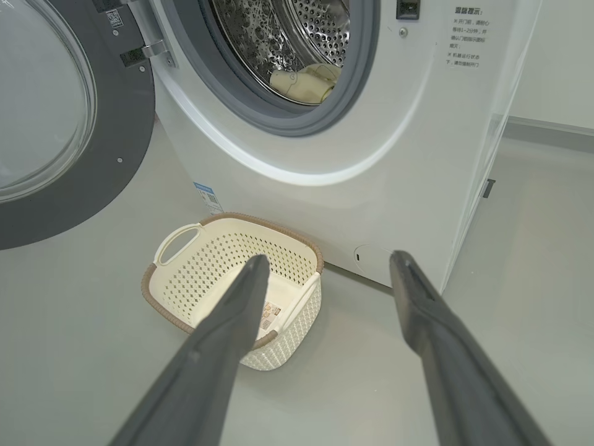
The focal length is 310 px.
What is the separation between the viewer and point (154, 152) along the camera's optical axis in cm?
120.4

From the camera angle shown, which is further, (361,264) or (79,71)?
(361,264)

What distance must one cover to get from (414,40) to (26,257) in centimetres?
108.2

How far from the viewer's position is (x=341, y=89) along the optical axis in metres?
0.36

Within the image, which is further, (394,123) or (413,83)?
(394,123)

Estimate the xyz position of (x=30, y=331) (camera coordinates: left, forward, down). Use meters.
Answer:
(0.575, 0.704, 0.234)

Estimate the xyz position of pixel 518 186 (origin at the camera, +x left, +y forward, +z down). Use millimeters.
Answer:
(-555, 712, -90)

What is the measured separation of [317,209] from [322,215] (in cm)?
1.4

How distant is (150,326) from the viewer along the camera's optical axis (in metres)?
0.65

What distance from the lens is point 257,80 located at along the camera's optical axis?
1.762 feet

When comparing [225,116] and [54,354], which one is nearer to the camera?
[225,116]

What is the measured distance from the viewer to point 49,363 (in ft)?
2.08

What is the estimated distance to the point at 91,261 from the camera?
0.83 m

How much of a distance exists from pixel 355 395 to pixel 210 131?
50.7cm

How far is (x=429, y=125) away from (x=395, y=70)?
0.07 m

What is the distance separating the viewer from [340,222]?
510 millimetres

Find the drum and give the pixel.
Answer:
(281, 37)

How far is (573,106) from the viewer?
684mm
